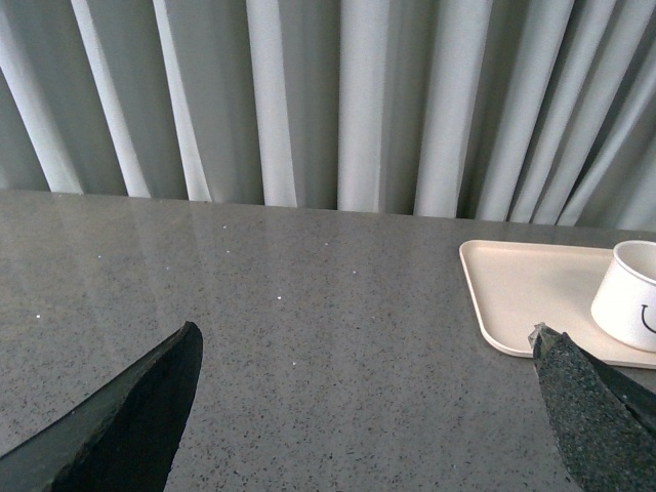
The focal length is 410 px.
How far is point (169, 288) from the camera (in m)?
0.509
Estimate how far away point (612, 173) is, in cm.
63.4
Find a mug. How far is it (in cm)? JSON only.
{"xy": [622, 310], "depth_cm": 39.8}
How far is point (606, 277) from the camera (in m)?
0.419
